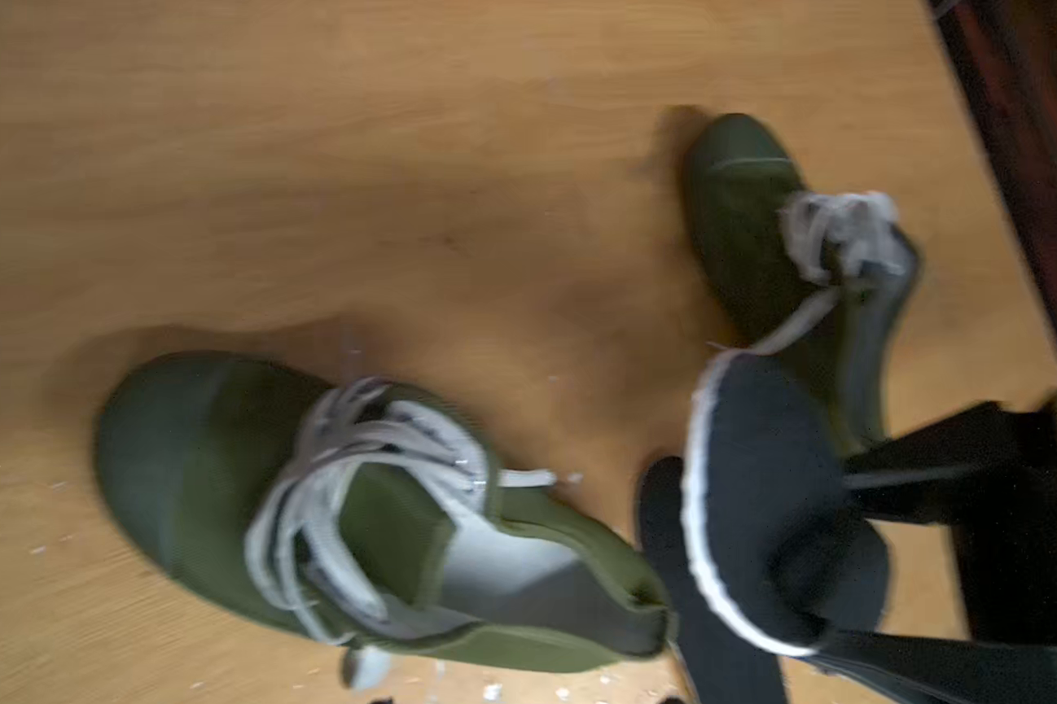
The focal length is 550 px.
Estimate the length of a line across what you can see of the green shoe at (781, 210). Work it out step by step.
Real size ≈ 19.4 cm
Endpoints: (727, 114), (880, 382)
Size in pixels = √((880 - 727)² + (382 - 114)²) = 309 px
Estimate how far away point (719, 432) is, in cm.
16.4
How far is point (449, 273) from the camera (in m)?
0.32
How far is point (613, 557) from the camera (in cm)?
26.4
